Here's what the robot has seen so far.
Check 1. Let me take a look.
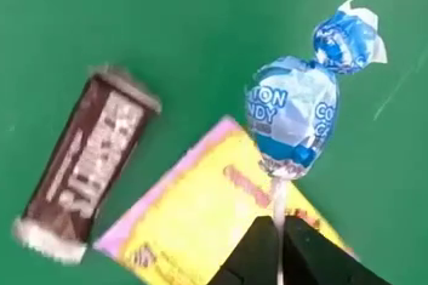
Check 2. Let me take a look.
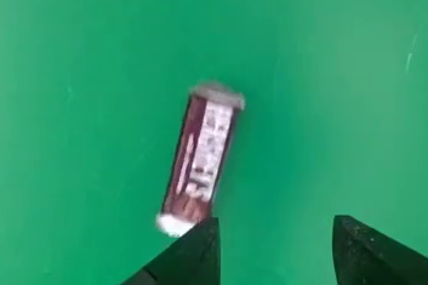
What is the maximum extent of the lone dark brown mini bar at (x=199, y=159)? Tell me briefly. around 76 mm
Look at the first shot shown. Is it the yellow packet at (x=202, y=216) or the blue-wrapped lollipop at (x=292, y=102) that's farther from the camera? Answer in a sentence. The yellow packet is farther.
